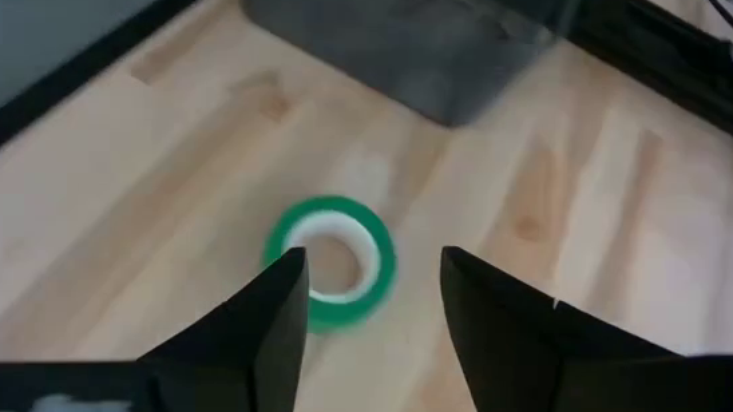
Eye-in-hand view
1. In this image, which is closer: the dark grey box at x=412, y=39 or the spot at x=716, y=193? Tell me briefly.
The dark grey box at x=412, y=39 is closer to the camera.
2. What's the depth of the green tape roll at x=333, y=265 in this frame? Tell me briefly.
It's 21.9 centimetres away.
3. What's the distance from my viewpoint to the spot at x=171, y=269? Tell me briefly.
The camera is 19.9 centimetres from the spot at x=171, y=269.
4. How much more distant than the spot at x=270, y=317 is the spot at x=310, y=147? Tell me briefly.
It's 17.8 centimetres farther away.
5. How far into the scene is the spot at x=58, y=83, counting from the camera? Tell me briefly.
The camera is 22.5 centimetres from the spot at x=58, y=83.
6. What's the z-distance of the spot at x=539, y=327 from the camera? Tell me briefly.
Looks like 6.8 centimetres.
